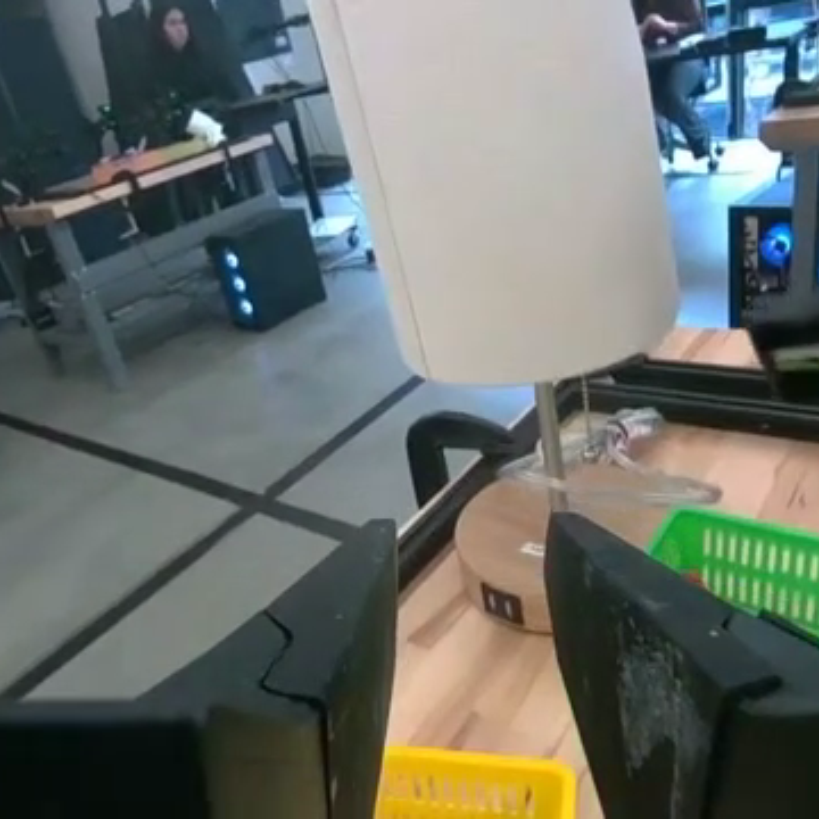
Operator: Along the gripper's pointing direction, would the yellow bin located at (x=440, y=783) lie beyond a 10 cm advance?
Robot: Yes
Operator: How far forward until the jaws are level with the white cylinder located at (x=490, y=89) (centimetres)?
Robot: Around 23.7 cm
Operator: Should the hand be moved left or right to match up with the white cylinder located at (x=490, y=89)?
Robot: Right
